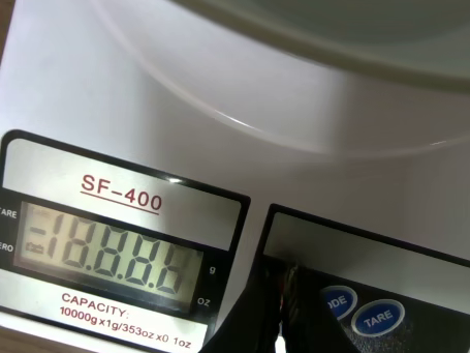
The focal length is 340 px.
The longest visible dimension of the TARE button at pixel 378,317 is 16 millimeters.
From the lens, the scale at pixel 192,160 is about 89 millimeters away.
